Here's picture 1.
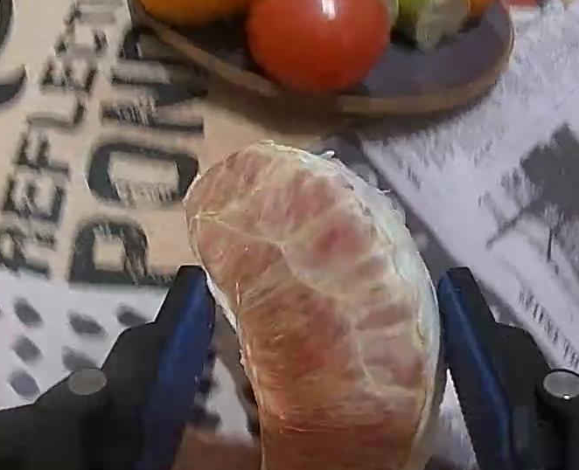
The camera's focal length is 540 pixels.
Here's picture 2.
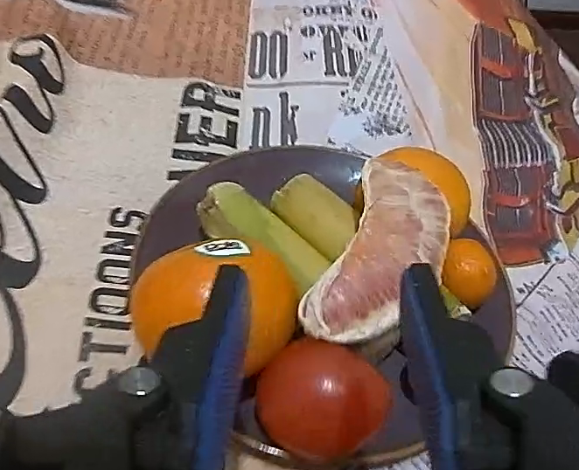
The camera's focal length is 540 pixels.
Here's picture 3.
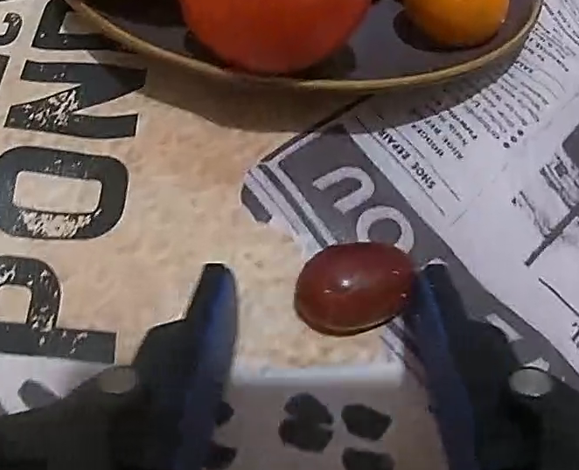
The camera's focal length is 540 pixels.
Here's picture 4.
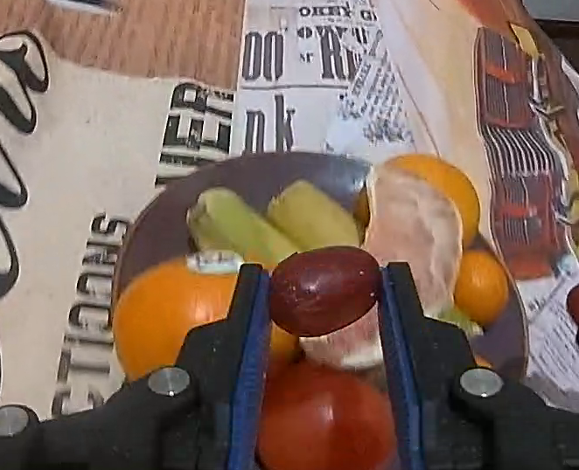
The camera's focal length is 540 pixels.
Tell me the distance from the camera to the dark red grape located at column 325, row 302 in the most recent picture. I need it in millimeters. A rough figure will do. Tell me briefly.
Looks like 119 mm.
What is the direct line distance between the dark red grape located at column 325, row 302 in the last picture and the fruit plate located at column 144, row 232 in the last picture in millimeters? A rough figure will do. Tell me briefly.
About 150 mm apart.
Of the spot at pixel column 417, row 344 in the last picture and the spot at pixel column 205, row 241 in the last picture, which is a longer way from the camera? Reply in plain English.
Probably the spot at pixel column 205, row 241 in the last picture.
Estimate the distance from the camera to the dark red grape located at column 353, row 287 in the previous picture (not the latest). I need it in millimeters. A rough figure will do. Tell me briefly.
Looks like 120 mm.
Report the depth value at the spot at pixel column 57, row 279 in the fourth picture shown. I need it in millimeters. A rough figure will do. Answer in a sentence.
The camera is 243 mm from the spot at pixel column 57, row 279 in the fourth picture shown.
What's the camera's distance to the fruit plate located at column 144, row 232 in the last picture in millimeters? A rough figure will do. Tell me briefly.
It's roughly 248 mm from the lens.
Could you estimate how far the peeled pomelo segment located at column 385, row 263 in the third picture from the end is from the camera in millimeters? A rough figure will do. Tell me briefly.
About 216 mm.
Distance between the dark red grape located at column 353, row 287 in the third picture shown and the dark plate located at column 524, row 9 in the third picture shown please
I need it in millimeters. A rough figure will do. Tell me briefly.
Straight line: 121 mm.
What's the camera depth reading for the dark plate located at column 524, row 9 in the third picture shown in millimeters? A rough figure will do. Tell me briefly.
164 mm.
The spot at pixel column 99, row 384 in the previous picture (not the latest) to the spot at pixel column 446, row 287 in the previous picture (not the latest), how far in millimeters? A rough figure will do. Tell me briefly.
Best guess: 72 mm.
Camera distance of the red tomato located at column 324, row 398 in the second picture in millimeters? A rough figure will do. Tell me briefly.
Roughly 188 mm.
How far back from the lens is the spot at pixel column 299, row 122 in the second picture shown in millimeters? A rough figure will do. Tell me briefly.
It's roughly 363 mm from the lens.
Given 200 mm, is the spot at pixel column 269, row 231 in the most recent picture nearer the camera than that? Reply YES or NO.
NO
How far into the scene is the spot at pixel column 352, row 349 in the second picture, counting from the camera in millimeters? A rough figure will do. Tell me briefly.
203 mm from the camera.
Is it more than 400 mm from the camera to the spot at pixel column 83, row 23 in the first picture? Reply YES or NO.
NO
